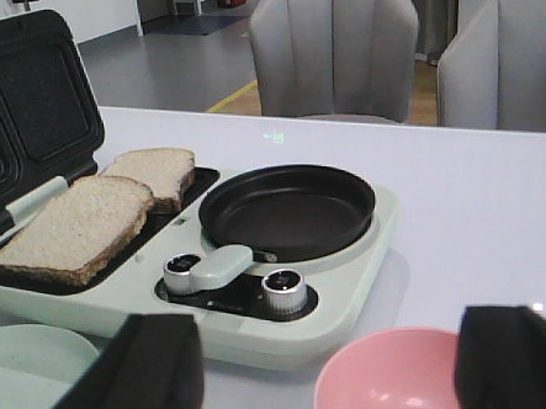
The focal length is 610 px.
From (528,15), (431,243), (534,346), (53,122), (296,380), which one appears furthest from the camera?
(528,15)

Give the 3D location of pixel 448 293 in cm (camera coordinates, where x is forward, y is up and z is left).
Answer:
(54.6, -8.1, -15.9)

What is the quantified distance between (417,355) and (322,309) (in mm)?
75

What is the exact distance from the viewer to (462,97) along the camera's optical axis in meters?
1.24

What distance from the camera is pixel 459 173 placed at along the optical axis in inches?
30.17

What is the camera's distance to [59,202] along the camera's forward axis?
1.946 feet

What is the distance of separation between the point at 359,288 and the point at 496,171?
382 mm

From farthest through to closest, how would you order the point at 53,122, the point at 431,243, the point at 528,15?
the point at 528,15 > the point at 53,122 > the point at 431,243

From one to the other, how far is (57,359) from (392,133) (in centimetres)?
58.0

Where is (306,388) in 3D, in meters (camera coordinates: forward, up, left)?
(0.459, -0.138, -0.025)

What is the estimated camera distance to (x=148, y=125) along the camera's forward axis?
3.372 feet

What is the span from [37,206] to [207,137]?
36.0 cm

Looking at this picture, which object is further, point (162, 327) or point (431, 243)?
point (431, 243)

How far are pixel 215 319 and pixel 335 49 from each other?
148.8cm

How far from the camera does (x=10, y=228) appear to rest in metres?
0.61

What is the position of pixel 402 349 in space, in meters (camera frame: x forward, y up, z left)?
(0.414, -0.099, -0.089)

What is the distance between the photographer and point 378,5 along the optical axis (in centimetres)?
169.7

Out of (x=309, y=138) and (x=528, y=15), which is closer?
(x=309, y=138)

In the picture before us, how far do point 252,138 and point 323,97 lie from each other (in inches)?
38.23

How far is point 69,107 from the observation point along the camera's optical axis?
691 millimetres

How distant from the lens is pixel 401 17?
1.64m

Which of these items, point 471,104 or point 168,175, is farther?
point 471,104

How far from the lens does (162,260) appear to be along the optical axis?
527 millimetres
